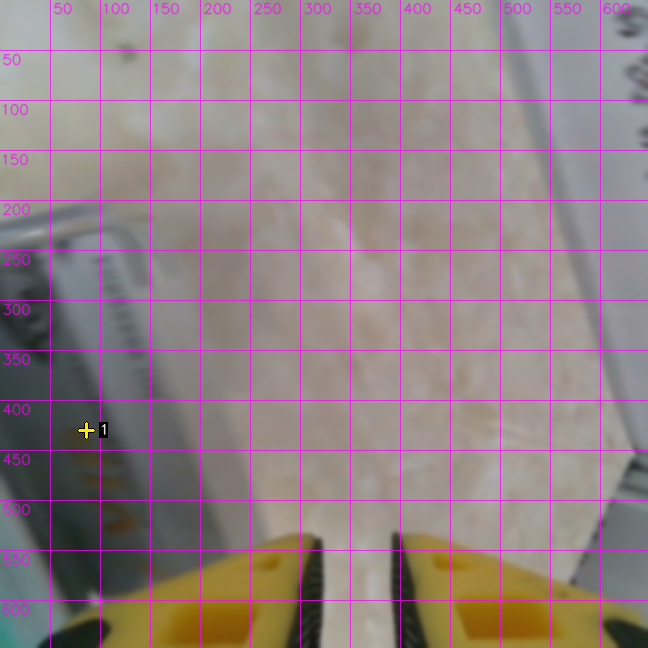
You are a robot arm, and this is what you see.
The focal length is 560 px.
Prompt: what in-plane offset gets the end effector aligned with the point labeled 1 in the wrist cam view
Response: Left 0.051 metres and up 0.013 metres

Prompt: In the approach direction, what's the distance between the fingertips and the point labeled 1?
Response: 0.019 metres

